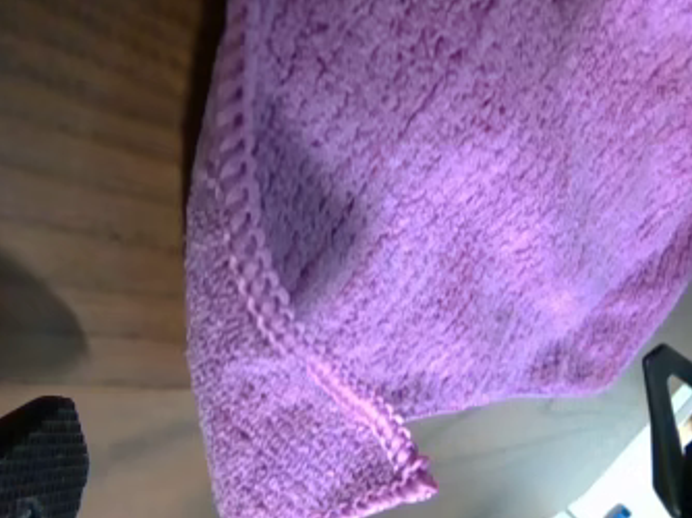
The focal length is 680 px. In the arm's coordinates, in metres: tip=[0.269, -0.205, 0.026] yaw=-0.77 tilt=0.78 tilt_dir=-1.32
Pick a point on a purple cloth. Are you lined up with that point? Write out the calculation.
Purple cloth: at (560, 1)
Going straight down, the gripper lands at: (346, 397)
Error right in the picture ~ 0.072 m
Error up in the picture ~ 0.025 m
Picture right, in the arm's axes = (cos(yaw), sin(yaw)) = (cos(-0.77), sin(-0.77)) = (0.718, -0.696)
Picture up, in the arm's axes = (-sin(yaw), cos(yaw)) = (0.696, 0.718)
Move = error right * picture right + error up * picture up = 0.072 * (0.718, -0.696) + 0.025 * (0.696, 0.718) = (0.069, -0.032) m
New position = tip + move = (0.269, -0.205) + (0.069, -0.032) = (0.338, -0.237) m
Distance to move = sqrt(0.069**2 + (-0.032)**2) = 0.076 m
Lined up (within 0.02 m)? 0.076 >= 0.02, so no
